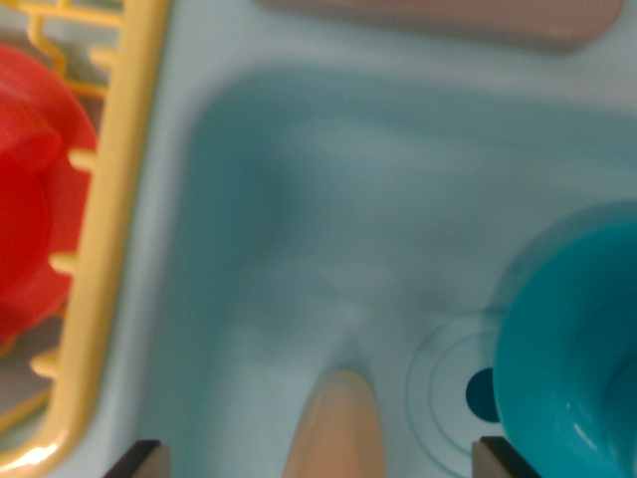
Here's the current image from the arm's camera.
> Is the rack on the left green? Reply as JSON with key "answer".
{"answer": "no"}
> Distance of the sink at (328, 218) from the lens? I need it in cm. Leave out the unit.
20.5
> How far does the point at (457, 148) lie from the point of view of this shot? I need it in cm. Leave out the unit.
19.8
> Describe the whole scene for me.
A top-down view looks into a pale blue-grey sink basin with a dark round drain hole and a teal cup-like container on the right. A yellow rack holding a red round item sits along the left side, and a brownish object lies at the top edge. A blurry orange-tan rounded object pokes up from the bottom, with dark gripper tips at the lower edge.
> Could you work out the distance between the point at (37, 326) and the sink at (328, 218)? I need it in cm. Leave out the unit.
10.2
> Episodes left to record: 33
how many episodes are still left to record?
33 episodes
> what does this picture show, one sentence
A wrist-camera view of a blue-grey toy-like sink with a teal container inside it and a yellow rack with a red item beside it.
